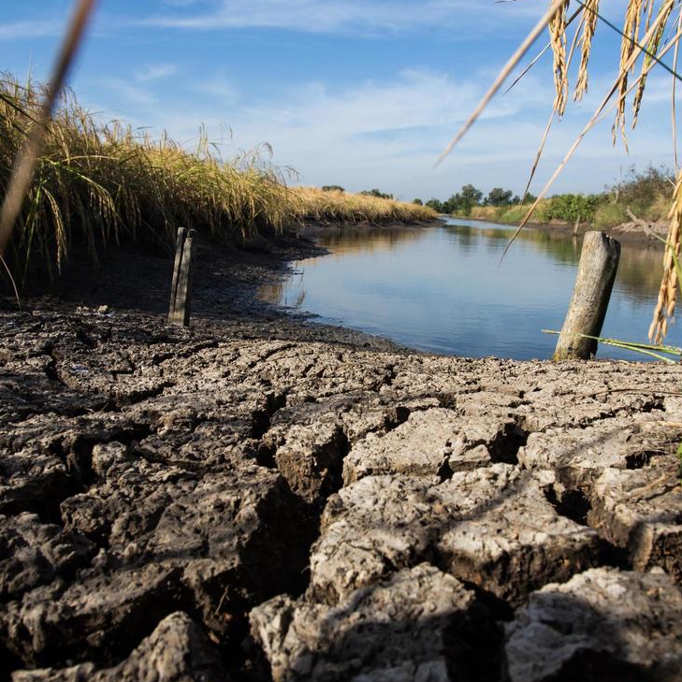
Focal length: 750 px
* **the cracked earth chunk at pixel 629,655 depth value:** 55.7 centimetres.
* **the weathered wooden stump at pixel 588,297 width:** 7.2 centimetres.
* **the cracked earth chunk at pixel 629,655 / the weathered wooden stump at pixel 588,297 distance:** 102.3 centimetres.
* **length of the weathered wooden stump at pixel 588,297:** 25.0 centimetres.
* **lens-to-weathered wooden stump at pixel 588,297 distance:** 147.7 centimetres.
